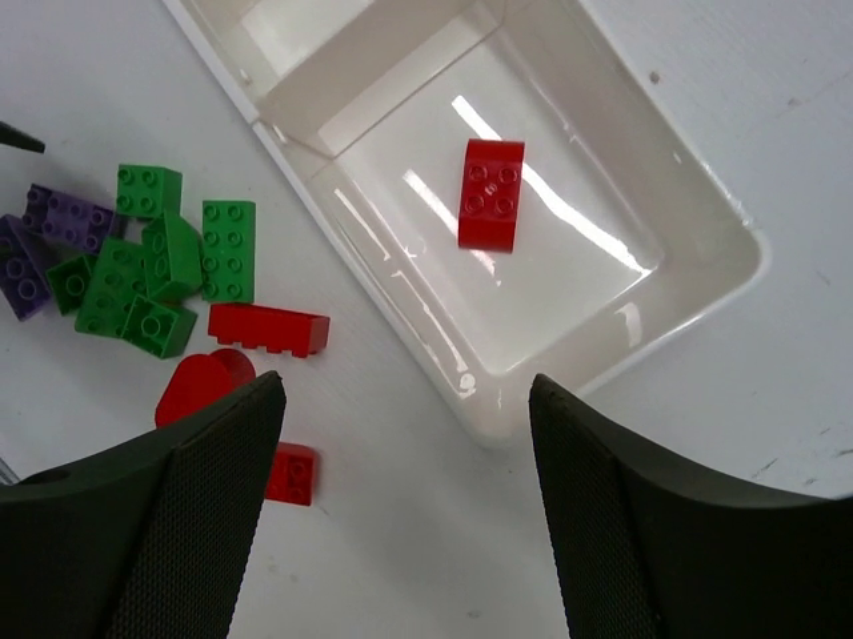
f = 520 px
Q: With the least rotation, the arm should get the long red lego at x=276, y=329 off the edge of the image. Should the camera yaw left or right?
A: right
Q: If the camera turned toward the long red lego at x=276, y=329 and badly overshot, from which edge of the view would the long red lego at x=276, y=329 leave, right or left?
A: right
